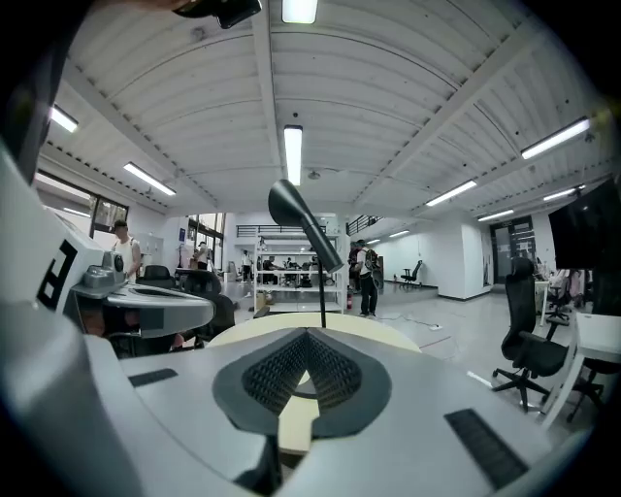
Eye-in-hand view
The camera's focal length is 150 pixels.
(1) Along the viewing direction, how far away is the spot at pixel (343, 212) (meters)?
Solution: approx. 3.95 m
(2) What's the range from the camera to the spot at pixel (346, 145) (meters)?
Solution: approx. 1.89 m
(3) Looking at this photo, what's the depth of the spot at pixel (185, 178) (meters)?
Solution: approx. 2.31 m
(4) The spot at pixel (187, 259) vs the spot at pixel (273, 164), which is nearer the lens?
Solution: the spot at pixel (273, 164)
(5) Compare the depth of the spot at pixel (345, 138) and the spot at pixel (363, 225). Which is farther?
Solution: the spot at pixel (363, 225)
